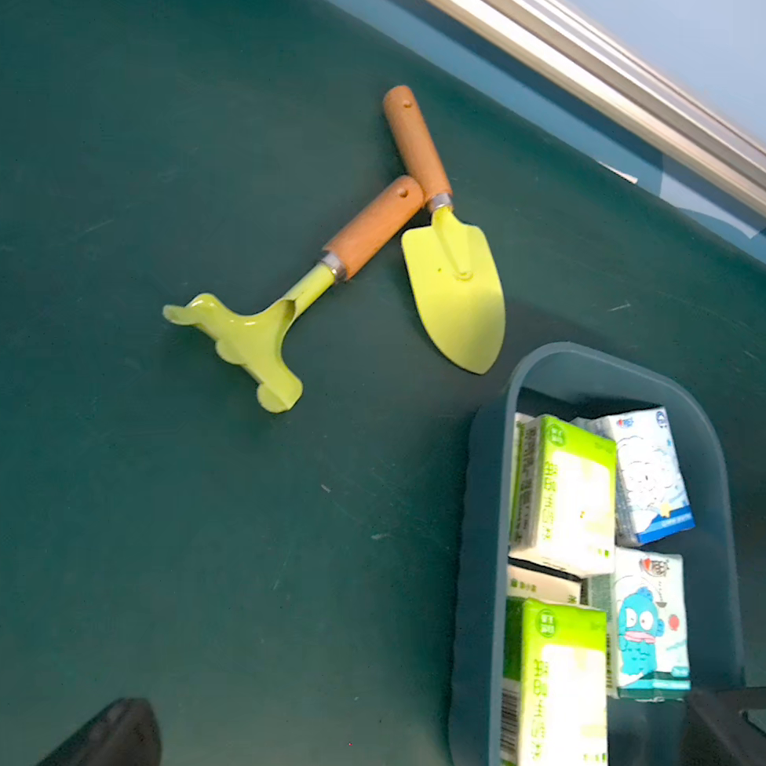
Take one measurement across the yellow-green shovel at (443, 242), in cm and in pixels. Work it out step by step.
Actual span ≈ 18.3 cm
Edge pixels: (399, 86), (480, 372)
Apparent span = √((480 - 399)² + (372 - 86)²) = 297 px
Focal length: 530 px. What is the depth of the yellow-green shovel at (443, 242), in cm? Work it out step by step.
Depth = focal length · actual span / apparent span = 530 · 18.3 / 297 = 32.7 cm
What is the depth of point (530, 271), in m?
0.379
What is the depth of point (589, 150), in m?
0.439
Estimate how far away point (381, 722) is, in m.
0.260
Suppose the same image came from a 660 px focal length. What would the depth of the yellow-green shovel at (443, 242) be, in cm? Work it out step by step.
Depth = focal length · actual span / apparent span = 660 · 18.3 / 297 = 40.7 cm
